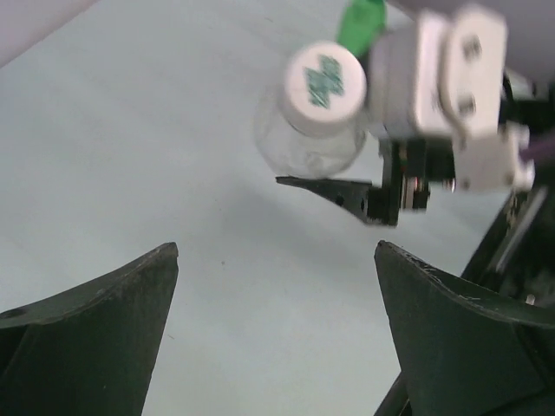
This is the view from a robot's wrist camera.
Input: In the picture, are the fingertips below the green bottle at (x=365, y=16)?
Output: yes
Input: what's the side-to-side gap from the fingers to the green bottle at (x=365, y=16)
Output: 4.3 inches to the right
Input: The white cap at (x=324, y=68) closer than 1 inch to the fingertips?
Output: no
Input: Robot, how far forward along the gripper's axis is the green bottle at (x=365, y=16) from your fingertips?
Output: 14.8 inches
